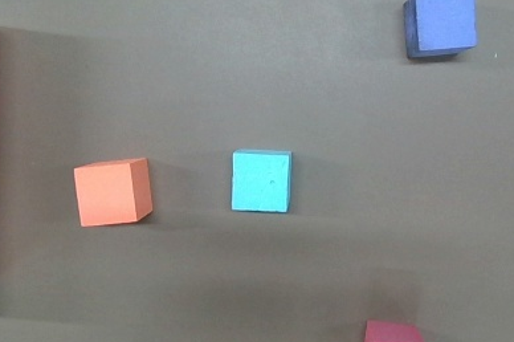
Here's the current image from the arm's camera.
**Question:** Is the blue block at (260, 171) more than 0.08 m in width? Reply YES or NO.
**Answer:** NO

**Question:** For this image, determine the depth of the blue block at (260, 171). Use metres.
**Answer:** 0.529

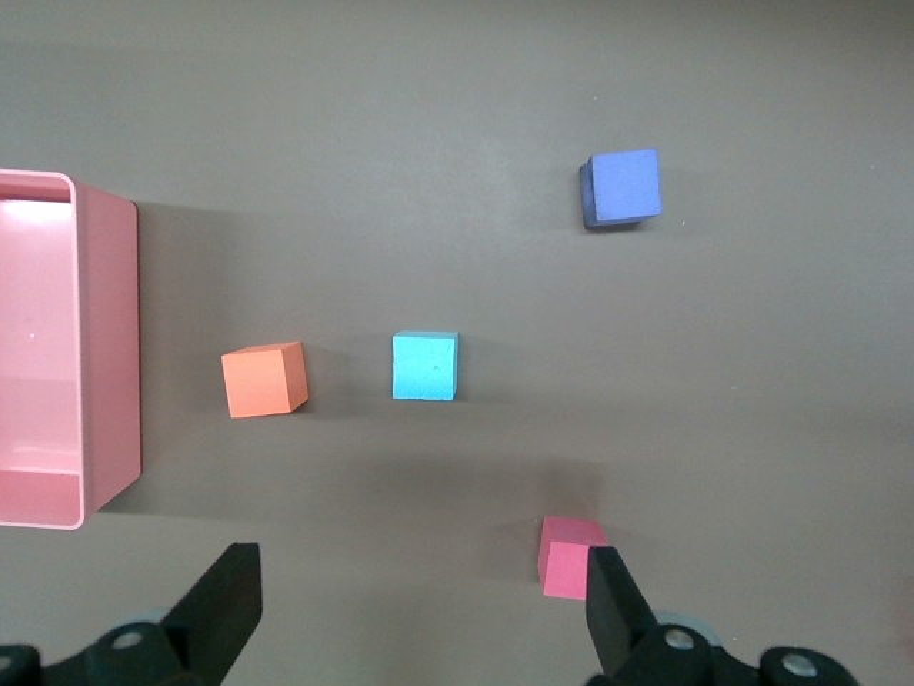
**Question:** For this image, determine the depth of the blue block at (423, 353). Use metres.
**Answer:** 0.520

